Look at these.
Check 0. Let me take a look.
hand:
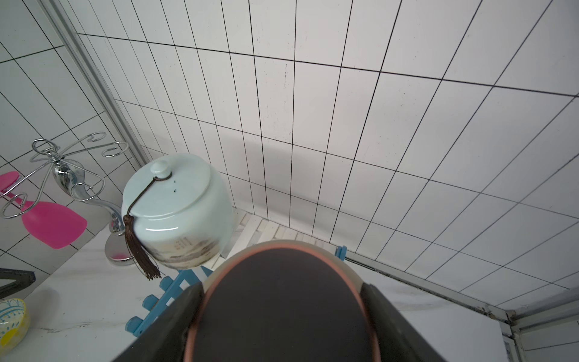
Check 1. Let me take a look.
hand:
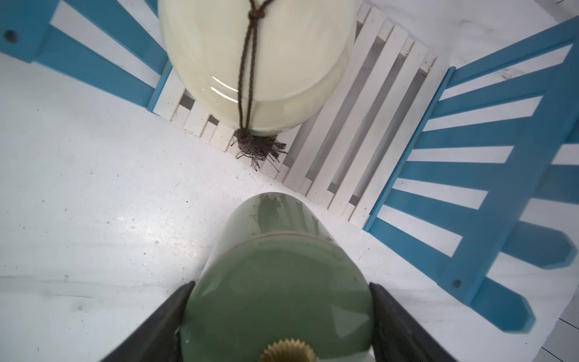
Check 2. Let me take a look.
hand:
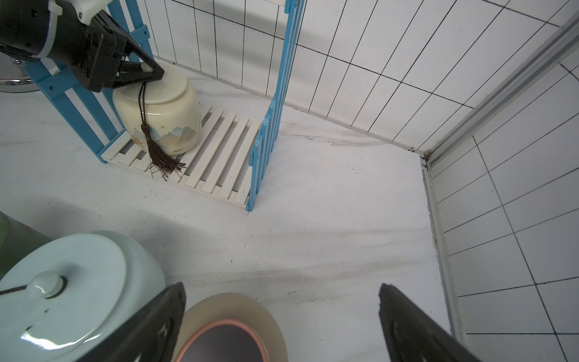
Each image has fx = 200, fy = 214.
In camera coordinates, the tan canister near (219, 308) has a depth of 18.7 cm.
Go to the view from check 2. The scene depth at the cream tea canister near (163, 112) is 30.4 cm.
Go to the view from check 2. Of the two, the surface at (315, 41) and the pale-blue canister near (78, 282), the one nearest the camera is the pale-blue canister near (78, 282).
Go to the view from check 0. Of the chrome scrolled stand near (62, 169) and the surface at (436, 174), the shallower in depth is the surface at (436, 174).
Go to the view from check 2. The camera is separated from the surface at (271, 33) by 49.4 cm.
